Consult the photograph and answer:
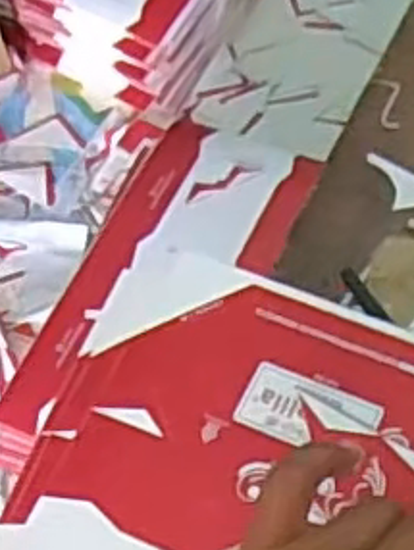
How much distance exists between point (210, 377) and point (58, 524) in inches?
5.47

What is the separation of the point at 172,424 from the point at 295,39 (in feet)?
4.595

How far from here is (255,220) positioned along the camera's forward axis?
1.504 meters

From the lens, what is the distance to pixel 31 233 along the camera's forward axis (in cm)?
176.7

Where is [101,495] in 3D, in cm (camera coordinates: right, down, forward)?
(-6.9, 14.3, 68.8)

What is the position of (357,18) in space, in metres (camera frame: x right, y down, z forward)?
(0.273, -0.466, 2.006)

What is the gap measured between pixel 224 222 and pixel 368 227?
2.066 ft

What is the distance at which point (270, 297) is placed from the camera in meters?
0.751

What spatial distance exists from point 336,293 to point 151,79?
108.6 centimetres

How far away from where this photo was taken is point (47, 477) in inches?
27.58

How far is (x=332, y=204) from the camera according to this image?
0.891 metres

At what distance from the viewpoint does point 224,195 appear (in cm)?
151.6

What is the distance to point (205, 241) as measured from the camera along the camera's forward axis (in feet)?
4.843

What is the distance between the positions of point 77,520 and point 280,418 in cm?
14.7

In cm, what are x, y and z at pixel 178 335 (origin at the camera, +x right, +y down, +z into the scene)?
(-2.0, 4.2, 73.9)

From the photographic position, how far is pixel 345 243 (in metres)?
0.866

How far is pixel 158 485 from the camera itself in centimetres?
68.6
